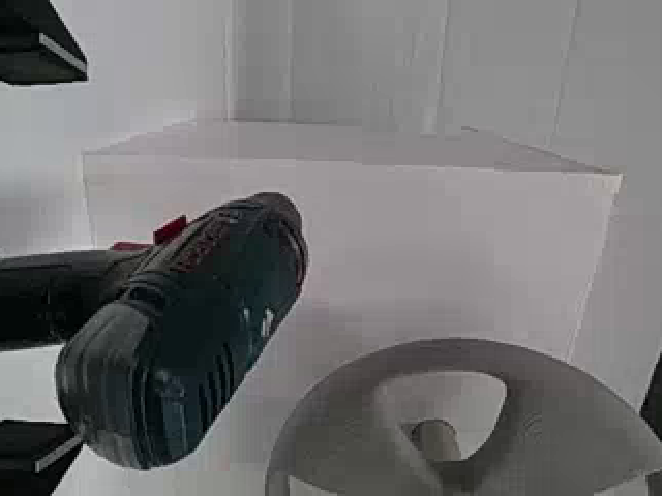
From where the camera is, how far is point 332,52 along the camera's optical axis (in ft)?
2.778

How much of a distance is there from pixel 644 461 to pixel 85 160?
0.425 metres

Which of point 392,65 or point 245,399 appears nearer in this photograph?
point 245,399

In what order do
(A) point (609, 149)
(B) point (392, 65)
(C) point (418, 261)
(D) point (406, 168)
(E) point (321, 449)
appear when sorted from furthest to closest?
(A) point (609, 149) → (B) point (392, 65) → (C) point (418, 261) → (D) point (406, 168) → (E) point (321, 449)

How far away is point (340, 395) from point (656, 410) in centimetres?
123.3

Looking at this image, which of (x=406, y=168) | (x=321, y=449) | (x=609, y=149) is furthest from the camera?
(x=609, y=149)

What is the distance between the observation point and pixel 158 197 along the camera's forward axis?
1.106ft

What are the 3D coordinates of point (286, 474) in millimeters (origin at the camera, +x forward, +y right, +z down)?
(320, -32, 164)

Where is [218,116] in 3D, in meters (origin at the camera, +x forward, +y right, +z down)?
(0.773, -0.198, -0.230)

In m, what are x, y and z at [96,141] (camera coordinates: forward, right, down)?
(0.351, -0.191, -0.087)

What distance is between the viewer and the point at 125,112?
40.1 cm

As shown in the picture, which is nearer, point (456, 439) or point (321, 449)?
point (321, 449)

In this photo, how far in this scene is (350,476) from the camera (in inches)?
12.10

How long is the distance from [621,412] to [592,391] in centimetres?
2.0

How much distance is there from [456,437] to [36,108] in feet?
1.360

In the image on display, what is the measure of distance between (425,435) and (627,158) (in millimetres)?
815

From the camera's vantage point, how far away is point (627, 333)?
1.052m

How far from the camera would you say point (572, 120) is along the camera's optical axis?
0.901 m

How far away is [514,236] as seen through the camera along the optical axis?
353mm

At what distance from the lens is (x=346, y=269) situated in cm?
35.9

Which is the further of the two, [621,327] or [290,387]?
[621,327]

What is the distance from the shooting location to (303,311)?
1.214ft

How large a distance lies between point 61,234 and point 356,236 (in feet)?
0.711
